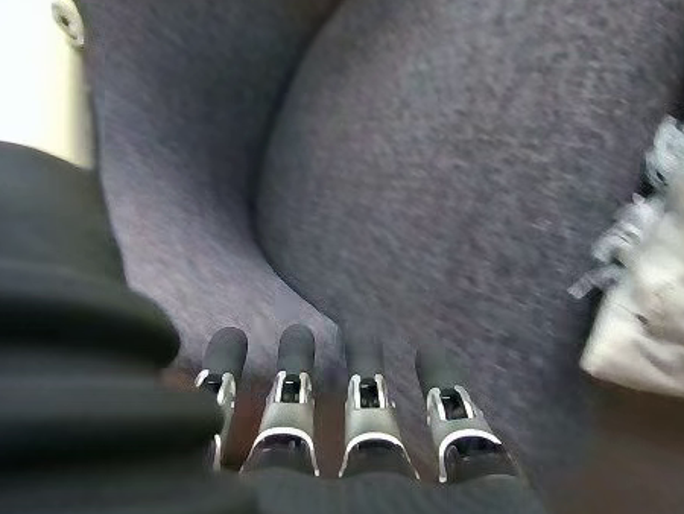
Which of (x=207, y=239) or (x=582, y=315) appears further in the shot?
(x=207, y=239)

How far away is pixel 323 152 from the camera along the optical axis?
0.631 metres

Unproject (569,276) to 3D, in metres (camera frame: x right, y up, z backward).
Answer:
(0.168, -0.013, -0.364)

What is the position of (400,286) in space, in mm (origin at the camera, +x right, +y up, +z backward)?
(57, -27, -459)

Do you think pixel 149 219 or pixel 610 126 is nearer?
pixel 610 126

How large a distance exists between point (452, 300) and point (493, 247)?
0.056 m

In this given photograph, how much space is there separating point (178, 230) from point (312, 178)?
0.200 metres

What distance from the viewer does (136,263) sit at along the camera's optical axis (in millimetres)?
539

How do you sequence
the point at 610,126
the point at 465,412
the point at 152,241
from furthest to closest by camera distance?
1. the point at 152,241
2. the point at 610,126
3. the point at 465,412

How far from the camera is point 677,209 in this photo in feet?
1.153

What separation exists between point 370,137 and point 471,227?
0.655 ft

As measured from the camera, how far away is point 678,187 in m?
0.356

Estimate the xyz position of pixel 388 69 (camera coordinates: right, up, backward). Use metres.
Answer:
(0.055, 0.226, -0.560)

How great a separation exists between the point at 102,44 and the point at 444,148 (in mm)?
573

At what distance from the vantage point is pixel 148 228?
2.021 feet

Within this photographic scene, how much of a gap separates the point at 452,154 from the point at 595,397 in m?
0.229

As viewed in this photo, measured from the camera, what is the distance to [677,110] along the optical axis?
0.390m

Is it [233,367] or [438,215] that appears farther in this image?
[438,215]

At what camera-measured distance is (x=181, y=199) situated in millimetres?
703

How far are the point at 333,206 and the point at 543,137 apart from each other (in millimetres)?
257

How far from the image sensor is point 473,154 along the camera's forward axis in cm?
42.7

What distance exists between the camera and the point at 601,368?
1.099 ft

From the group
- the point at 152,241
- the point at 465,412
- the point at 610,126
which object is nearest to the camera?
the point at 465,412
